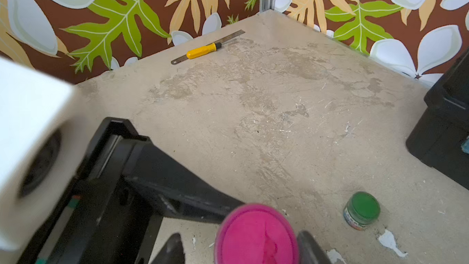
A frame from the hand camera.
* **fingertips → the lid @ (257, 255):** 1.0 centimetres
